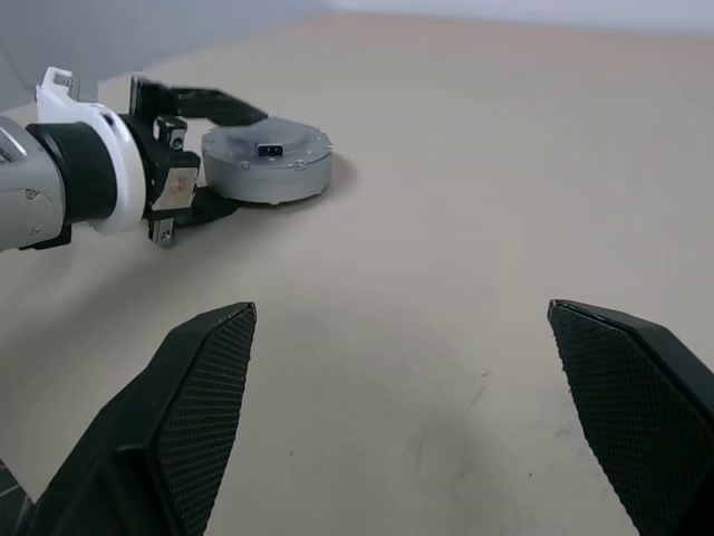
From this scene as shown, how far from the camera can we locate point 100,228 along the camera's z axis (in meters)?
0.223

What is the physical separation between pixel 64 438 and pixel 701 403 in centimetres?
21.6

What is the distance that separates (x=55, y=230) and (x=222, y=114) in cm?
11.1

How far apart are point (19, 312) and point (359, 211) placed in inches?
8.17

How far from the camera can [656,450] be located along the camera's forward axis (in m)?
0.068

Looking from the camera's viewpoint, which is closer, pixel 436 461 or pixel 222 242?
pixel 436 461

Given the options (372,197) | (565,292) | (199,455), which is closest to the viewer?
(199,455)

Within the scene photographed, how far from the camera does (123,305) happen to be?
23.6 cm

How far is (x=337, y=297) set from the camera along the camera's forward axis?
8.96 inches

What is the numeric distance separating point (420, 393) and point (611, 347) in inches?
4.33

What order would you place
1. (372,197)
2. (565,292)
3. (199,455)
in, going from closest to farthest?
(199,455)
(565,292)
(372,197)

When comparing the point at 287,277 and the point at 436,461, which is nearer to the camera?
the point at 436,461

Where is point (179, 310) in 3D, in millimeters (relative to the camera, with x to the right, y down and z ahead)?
(-92, 20, 229)

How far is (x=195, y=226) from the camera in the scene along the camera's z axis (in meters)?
0.287

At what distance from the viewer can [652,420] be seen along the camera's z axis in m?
0.068

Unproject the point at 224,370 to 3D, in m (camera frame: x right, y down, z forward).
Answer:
(-0.024, 0.018, 0.082)

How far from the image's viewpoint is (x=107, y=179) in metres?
0.204

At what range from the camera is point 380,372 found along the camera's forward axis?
19.0cm

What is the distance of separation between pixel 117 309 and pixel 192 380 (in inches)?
7.71

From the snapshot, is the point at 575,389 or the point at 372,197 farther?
the point at 372,197

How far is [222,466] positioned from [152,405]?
0.025 metres

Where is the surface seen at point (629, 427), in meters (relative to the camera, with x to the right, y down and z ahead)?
(0.047, 0.026, 0.074)

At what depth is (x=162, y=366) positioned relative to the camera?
0.224 ft
